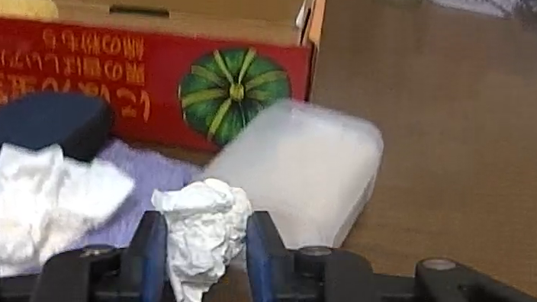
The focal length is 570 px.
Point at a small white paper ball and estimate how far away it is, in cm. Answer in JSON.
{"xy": [206, 216], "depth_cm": 14.9}
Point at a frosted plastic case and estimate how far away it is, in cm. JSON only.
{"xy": [297, 166], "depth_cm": 24.0}
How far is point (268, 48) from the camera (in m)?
0.281
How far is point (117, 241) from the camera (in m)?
0.200
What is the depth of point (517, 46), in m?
0.509
